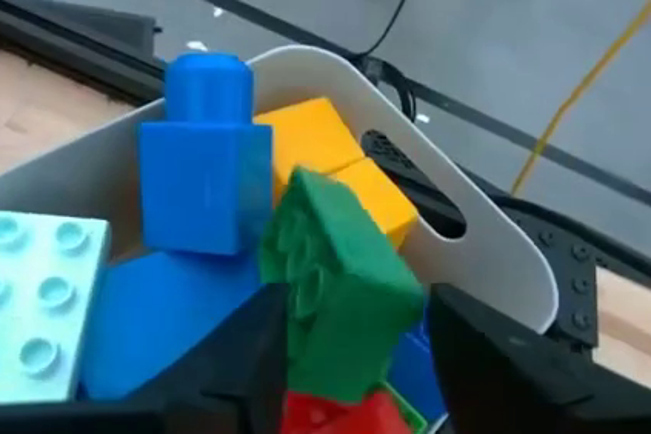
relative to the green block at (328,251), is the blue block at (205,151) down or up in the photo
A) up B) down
A
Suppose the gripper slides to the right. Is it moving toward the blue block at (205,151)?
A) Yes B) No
B
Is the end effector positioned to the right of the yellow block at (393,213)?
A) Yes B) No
B
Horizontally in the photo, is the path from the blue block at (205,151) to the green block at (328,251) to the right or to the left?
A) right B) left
A
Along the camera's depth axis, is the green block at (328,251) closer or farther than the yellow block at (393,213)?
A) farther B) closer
B
